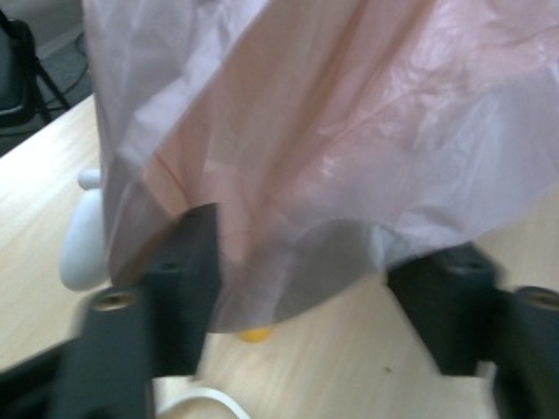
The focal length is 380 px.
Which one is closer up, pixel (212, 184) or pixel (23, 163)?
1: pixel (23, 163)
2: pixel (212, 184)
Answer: 2
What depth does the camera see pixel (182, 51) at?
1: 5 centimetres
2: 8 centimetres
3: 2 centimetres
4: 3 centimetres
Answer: 2
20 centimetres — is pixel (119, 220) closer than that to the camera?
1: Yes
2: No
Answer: 1
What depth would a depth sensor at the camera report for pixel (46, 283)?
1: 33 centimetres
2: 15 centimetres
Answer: 1
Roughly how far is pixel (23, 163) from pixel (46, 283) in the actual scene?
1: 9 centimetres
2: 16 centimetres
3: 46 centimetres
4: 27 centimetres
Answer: 2
